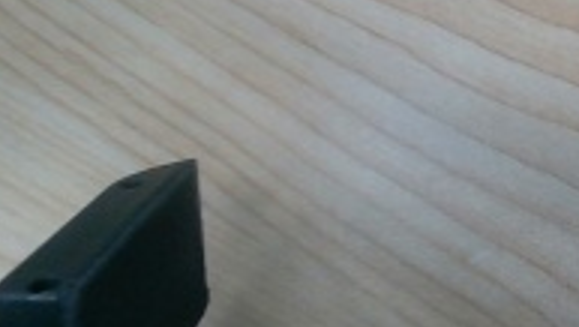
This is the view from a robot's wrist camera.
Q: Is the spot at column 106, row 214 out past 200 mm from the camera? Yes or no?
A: no
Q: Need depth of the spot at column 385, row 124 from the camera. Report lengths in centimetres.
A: 12.4
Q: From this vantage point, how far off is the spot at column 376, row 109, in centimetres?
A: 12.6
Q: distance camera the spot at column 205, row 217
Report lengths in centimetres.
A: 12.3
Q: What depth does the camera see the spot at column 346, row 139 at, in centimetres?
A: 12.4
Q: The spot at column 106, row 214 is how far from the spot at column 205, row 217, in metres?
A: 0.044
